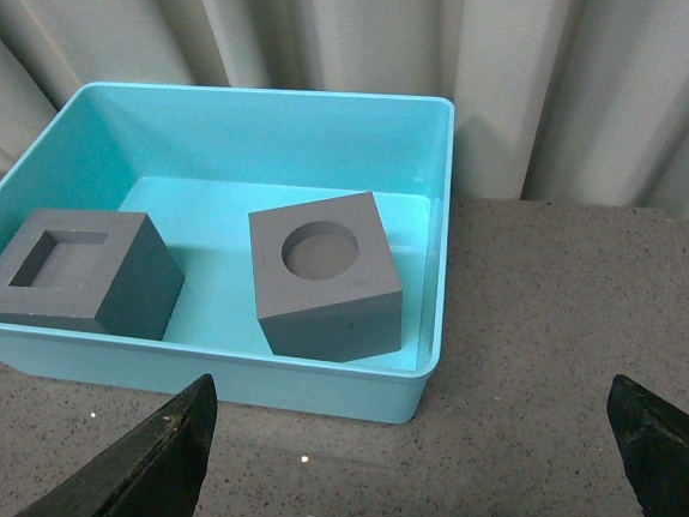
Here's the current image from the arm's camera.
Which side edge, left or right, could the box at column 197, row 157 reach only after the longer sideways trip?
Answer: right
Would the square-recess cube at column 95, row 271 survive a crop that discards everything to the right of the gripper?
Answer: yes
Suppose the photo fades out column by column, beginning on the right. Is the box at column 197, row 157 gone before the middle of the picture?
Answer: no
